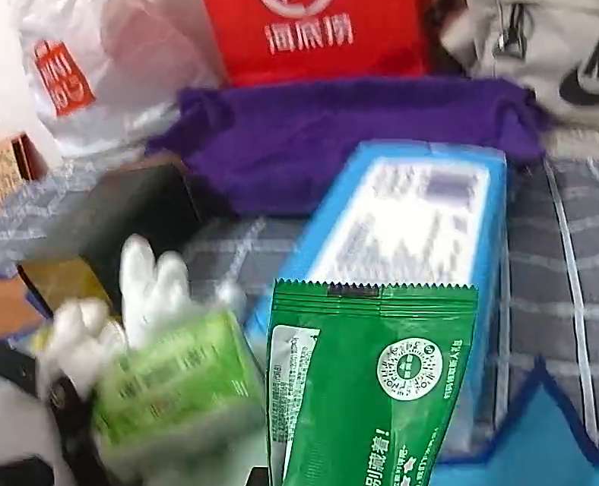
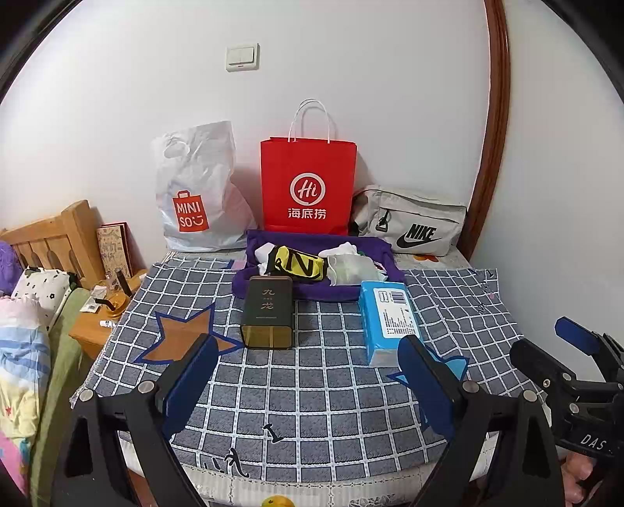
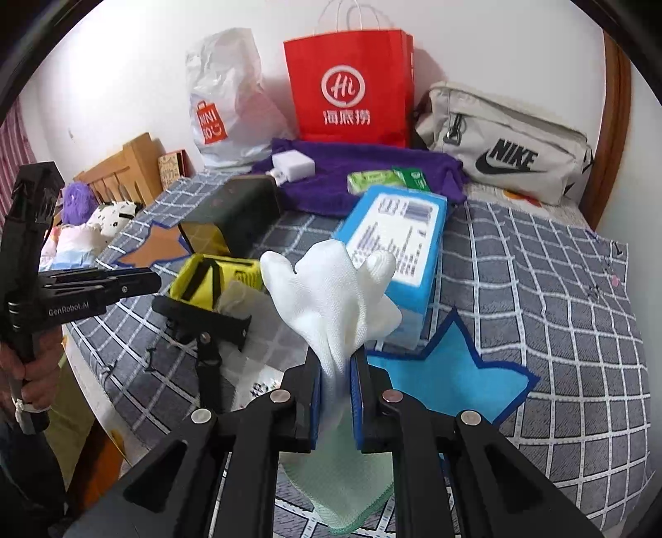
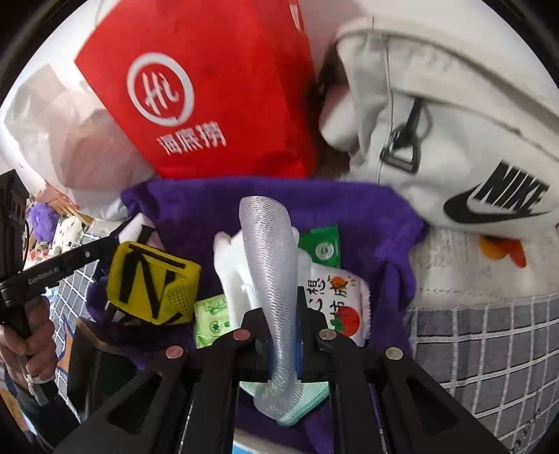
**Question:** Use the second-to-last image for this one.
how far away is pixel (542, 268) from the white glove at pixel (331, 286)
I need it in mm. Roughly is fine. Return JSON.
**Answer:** {"value_mm": 290}

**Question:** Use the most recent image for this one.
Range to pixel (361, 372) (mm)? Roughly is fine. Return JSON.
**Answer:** {"value_mm": 55}

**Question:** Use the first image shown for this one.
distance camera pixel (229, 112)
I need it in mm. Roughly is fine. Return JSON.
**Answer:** {"value_mm": 523}

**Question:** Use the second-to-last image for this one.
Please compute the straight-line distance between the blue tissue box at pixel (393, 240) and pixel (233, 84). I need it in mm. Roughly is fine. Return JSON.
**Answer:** {"value_mm": 445}

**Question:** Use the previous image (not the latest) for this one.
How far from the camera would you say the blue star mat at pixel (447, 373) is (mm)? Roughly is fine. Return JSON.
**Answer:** {"value_mm": 176}

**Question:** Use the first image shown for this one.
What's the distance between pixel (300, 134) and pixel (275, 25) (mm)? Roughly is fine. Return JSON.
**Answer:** {"value_mm": 139}

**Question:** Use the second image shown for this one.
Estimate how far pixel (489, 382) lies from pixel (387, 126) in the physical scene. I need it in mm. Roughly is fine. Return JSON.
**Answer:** {"value_mm": 676}

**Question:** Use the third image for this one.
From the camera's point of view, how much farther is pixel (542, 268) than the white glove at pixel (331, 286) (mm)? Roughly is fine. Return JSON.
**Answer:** {"value_mm": 134}

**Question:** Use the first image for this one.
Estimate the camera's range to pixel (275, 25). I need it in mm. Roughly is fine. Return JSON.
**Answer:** {"value_mm": 472}

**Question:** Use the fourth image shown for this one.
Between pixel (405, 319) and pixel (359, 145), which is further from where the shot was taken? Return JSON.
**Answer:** {"value": "pixel (359, 145)"}

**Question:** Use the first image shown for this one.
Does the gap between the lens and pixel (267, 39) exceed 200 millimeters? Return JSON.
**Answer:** {"value": true}

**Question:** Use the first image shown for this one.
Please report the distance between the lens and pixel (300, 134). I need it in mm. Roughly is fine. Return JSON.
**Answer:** {"value_mm": 449}

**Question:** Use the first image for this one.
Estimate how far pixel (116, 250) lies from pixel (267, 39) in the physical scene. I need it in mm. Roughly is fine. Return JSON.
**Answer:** {"value_mm": 322}

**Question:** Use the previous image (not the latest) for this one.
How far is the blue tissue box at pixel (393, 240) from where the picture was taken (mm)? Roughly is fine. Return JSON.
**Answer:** {"value_mm": 203}

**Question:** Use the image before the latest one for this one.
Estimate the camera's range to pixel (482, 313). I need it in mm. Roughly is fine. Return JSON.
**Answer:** {"value_mm": 210}

